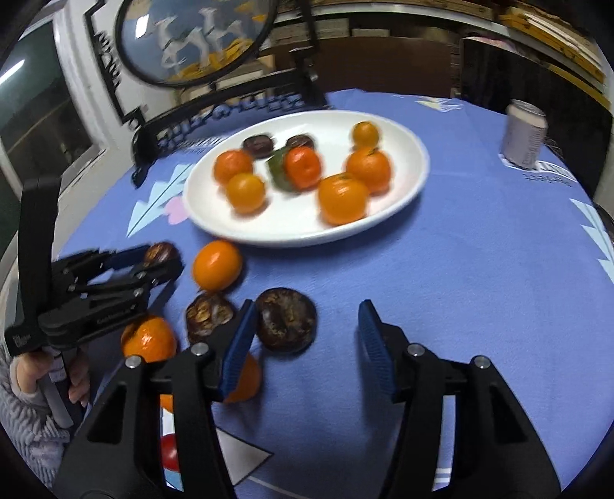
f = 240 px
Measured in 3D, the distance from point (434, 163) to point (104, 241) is 0.467 m.
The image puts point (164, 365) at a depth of 0.066 m.
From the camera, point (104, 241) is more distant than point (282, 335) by 0.133 m.
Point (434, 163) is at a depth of 0.242 m.
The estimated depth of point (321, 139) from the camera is 0.297 m.
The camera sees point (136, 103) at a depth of 0.894 m.
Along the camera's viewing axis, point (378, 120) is 0.262 m out.
